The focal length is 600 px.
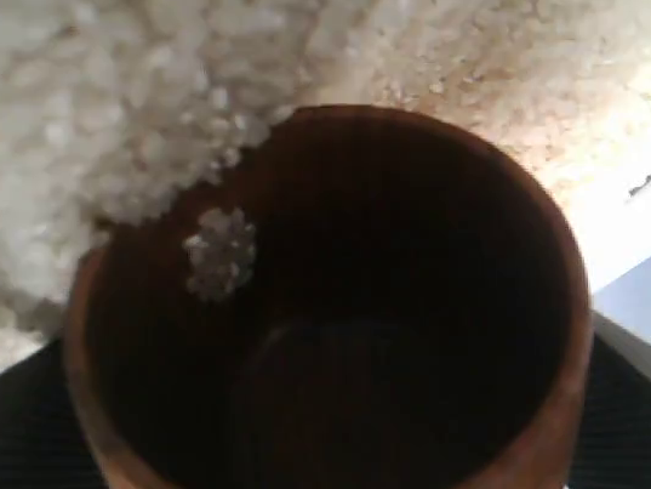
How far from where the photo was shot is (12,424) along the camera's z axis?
3.16 inches

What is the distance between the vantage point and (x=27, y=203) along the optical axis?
0.283ft

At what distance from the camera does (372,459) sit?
0.409ft

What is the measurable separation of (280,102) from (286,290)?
0.045 metres

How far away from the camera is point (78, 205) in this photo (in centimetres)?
9.2

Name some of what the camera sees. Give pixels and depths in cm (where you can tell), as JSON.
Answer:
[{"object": "wooden cup", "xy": [344, 327], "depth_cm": 13.8}, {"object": "rice", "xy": [127, 84]}]

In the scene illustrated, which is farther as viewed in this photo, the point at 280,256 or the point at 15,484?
the point at 280,256

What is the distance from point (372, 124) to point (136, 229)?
0.143 ft

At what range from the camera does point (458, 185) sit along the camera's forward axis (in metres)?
0.104

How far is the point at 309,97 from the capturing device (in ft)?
0.345

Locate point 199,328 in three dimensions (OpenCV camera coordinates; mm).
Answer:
(-25, 16, 119)

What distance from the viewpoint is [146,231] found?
0.335 feet

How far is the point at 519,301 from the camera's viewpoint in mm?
103

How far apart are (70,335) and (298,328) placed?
5.9 cm

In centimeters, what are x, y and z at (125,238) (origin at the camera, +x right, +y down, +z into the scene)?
(-3.3, -0.1, 9.9)

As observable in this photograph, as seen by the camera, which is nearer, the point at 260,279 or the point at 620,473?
the point at 620,473

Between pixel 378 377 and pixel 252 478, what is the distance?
3.3 cm
